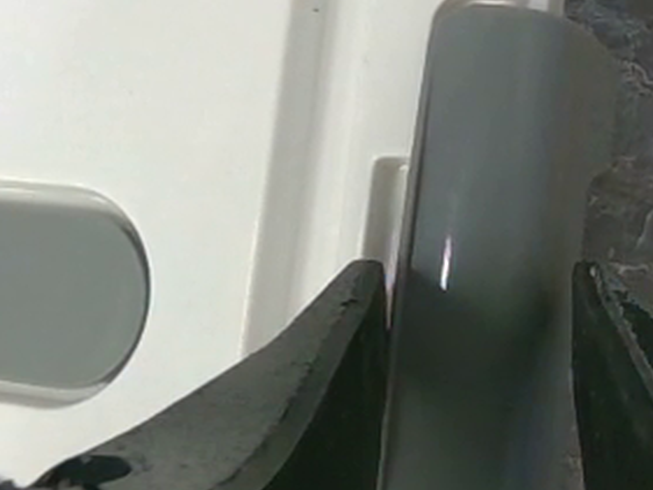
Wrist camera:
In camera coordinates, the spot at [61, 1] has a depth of 0.202 metres.
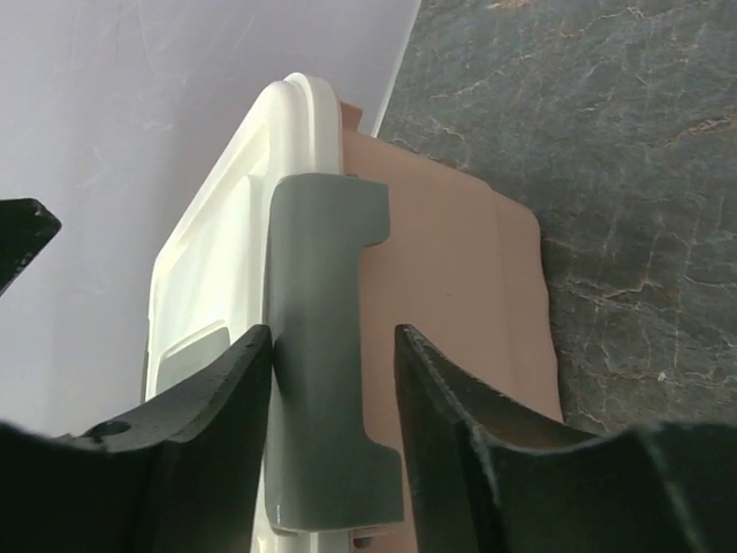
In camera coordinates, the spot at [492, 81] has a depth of 0.312 metres.
